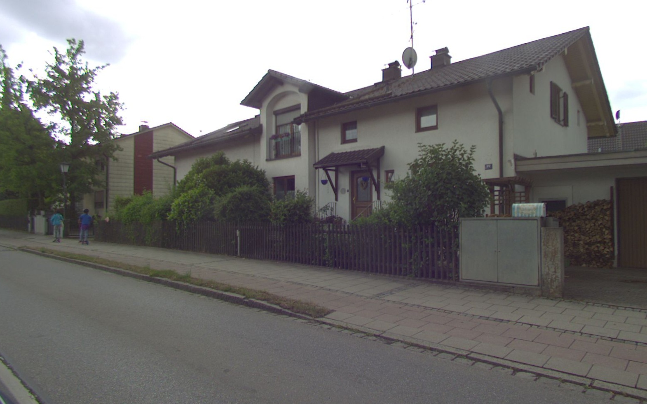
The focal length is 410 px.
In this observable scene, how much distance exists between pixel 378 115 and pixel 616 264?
8.08 m

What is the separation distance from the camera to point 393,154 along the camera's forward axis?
13.7 metres

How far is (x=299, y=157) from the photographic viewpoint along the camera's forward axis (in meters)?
16.3

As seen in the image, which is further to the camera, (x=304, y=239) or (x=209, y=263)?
(x=209, y=263)

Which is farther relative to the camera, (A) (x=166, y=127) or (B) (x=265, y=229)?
(A) (x=166, y=127)

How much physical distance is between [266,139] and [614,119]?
580 inches

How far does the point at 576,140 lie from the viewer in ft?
52.5

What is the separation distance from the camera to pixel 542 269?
6457 millimetres

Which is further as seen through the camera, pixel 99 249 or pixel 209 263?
pixel 99 249

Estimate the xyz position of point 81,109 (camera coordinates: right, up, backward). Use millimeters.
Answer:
(-16715, 6245, -28791)

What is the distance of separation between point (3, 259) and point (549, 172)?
1721cm

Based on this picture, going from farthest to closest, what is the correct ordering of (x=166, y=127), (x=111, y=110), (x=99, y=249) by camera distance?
(x=166, y=127) → (x=111, y=110) → (x=99, y=249)

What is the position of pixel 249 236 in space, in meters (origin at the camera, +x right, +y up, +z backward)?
(-2.23, -1.02, -12.58)

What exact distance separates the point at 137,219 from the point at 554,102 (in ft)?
53.2

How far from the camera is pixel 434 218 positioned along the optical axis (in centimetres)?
853

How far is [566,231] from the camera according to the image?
250 inches

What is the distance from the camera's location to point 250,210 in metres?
12.8

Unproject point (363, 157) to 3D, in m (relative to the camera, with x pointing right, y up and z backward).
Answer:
(1.33, 1.45, -13.69)

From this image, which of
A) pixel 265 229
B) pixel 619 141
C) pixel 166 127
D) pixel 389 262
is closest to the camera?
pixel 389 262

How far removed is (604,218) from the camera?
33.9 ft

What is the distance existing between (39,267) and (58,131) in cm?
2333

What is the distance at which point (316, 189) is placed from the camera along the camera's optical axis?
16078 mm

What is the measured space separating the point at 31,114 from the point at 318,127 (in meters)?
21.3
